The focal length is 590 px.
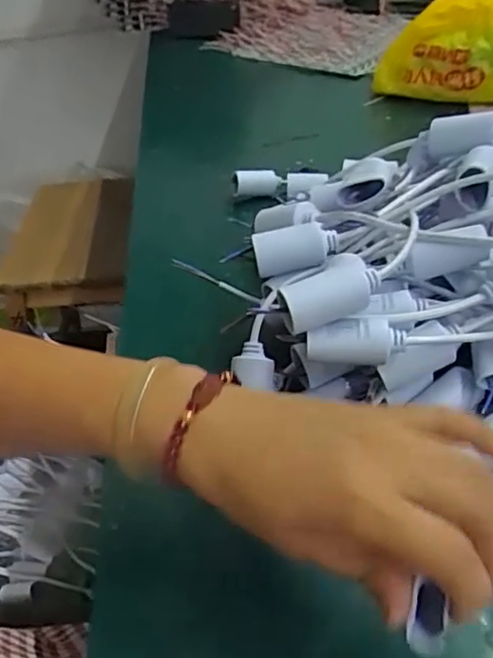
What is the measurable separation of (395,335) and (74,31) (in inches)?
46.37

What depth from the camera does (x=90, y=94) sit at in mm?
1312

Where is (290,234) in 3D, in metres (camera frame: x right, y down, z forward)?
(0.027, -0.058, 0.369)

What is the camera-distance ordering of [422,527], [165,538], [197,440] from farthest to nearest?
[165,538] > [197,440] > [422,527]

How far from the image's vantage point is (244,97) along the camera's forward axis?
1.102 m

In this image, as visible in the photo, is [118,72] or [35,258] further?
[35,258]

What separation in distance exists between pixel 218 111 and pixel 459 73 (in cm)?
50.6

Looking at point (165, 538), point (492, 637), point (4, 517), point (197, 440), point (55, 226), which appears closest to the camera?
point (197, 440)

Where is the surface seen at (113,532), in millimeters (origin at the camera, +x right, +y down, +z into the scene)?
(-77, 117, 328)

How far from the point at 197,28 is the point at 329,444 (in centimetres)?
110.0

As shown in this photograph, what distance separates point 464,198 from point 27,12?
3.238 feet

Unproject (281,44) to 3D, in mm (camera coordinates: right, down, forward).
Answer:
(57, -465, 997)

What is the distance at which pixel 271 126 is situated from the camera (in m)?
1.116

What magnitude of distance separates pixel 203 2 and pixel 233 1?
2.80 inches

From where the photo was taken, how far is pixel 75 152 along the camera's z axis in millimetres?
1424

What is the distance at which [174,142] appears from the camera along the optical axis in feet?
4.082

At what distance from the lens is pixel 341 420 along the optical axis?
0.798ft

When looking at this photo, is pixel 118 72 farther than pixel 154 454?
Yes

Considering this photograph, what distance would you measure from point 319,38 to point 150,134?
1.370 feet

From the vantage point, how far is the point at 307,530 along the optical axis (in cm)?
22.4

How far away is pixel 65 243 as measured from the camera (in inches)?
54.77

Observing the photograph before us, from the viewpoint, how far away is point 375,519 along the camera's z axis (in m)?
0.209

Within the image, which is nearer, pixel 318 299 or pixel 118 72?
pixel 318 299
